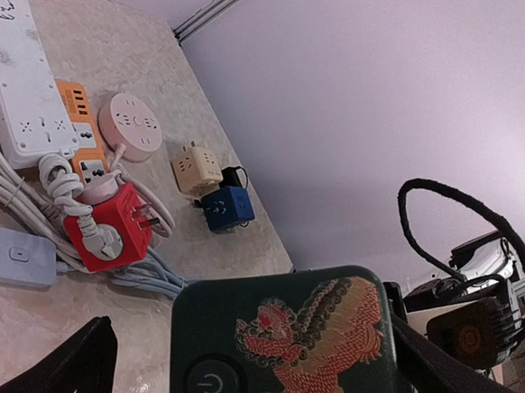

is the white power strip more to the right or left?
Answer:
Left
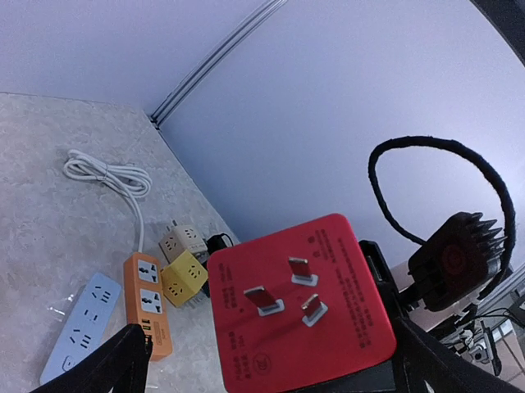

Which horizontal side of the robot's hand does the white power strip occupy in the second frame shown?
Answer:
Left
